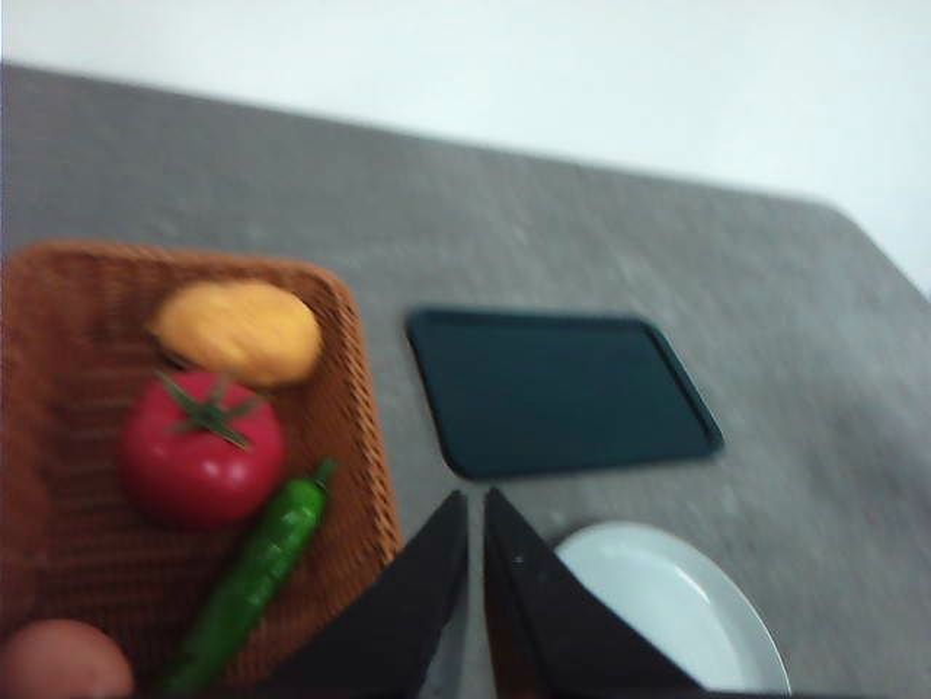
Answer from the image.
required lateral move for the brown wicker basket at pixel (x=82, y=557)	left
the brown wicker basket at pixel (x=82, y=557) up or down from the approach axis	down
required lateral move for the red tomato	left
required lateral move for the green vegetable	left
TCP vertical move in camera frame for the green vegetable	down
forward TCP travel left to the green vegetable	175 millimetres
